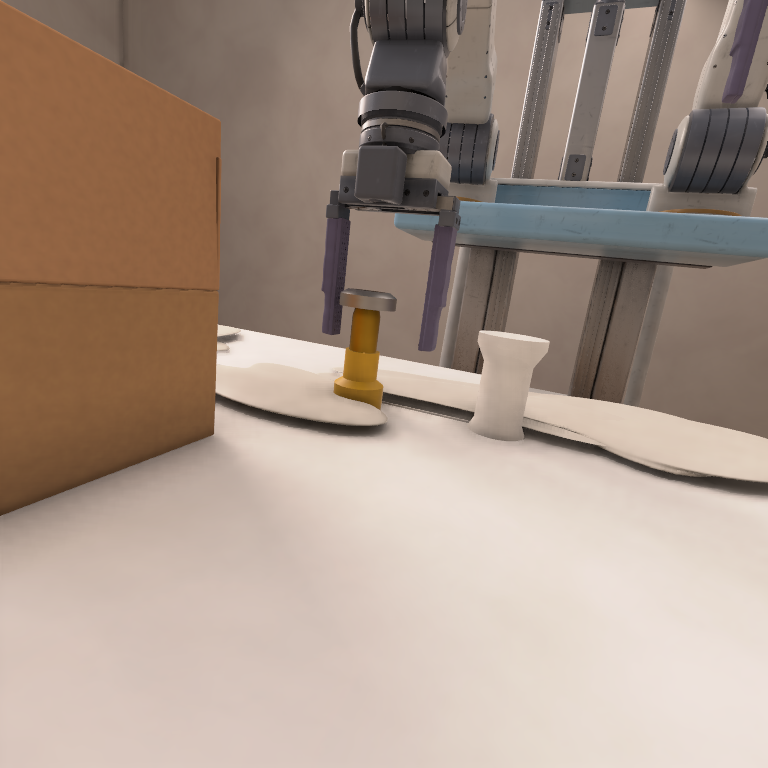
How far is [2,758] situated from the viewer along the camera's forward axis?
9.4 centimetres

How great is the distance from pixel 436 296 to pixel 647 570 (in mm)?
227

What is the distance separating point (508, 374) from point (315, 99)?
2.35 meters

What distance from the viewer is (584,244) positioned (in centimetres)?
65.1

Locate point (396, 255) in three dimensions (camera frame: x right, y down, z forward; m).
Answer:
(0.063, -0.643, 2.141)

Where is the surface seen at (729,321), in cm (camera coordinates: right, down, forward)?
(136.4, -24.7, 168.9)

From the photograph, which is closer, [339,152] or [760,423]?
[760,423]

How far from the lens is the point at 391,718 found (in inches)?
4.47

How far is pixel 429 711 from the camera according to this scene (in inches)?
4.60

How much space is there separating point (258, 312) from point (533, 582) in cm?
251.1

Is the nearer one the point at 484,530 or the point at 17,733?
the point at 17,733

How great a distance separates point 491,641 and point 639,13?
230.8 cm

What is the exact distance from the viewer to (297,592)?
15.4 centimetres

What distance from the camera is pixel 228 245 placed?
2501 mm

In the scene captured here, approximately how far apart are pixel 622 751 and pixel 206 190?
0.29 meters

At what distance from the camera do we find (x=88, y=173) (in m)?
0.18

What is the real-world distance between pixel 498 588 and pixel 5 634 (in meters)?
0.16

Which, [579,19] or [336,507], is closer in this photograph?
[336,507]

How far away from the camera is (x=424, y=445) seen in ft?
1.02

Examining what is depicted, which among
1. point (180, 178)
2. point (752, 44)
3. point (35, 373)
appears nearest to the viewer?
point (35, 373)

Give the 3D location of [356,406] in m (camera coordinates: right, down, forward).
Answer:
(-0.022, 0.018, 0.343)

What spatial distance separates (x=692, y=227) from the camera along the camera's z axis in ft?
1.91

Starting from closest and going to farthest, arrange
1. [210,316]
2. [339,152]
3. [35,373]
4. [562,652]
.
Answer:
1. [562,652]
2. [35,373]
3. [210,316]
4. [339,152]
